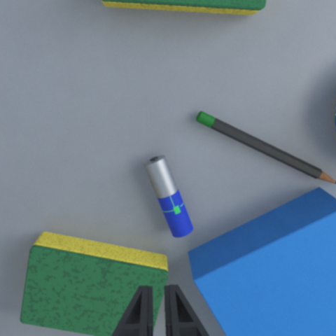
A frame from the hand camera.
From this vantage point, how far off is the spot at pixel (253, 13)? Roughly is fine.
The spot at pixel (253, 13) sits about 0.24 m away.

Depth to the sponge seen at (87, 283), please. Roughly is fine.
Around 0.27 m.

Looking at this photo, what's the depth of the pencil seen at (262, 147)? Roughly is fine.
That's 0.26 m.

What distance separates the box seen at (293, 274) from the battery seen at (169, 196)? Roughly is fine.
It's about 0.11 m.

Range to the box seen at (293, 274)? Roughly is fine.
Maybe 0.25 m.

